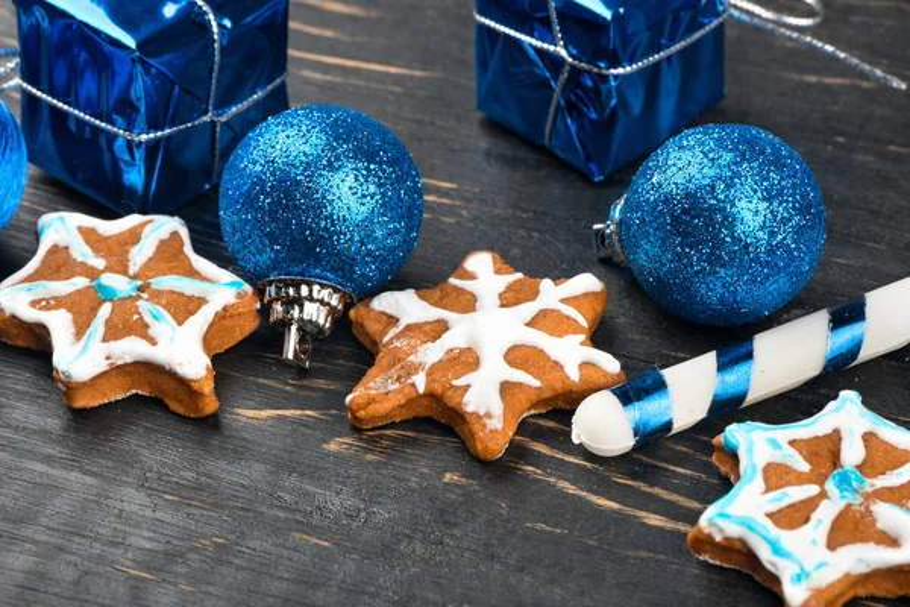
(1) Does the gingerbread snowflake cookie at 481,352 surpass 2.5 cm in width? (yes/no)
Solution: Yes.
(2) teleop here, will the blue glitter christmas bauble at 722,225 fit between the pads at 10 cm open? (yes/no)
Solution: Yes.
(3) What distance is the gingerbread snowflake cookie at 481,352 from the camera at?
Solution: 46.2 cm.
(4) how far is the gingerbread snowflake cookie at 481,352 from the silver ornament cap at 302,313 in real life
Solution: 4.5 cm.
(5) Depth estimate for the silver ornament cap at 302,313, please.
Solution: 47.1 cm.
